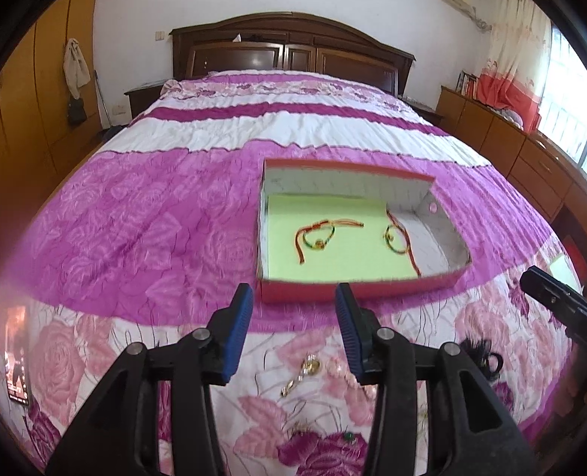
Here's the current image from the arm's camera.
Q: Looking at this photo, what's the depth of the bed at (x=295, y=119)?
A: 25.0 inches
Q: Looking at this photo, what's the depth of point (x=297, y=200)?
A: 13.2 inches
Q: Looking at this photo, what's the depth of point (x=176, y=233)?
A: 11.0 inches
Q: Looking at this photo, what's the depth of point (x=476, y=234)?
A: 13.9 inches
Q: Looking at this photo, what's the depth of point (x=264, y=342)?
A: 8.1 inches
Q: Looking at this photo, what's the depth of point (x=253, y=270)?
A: 10.3 inches
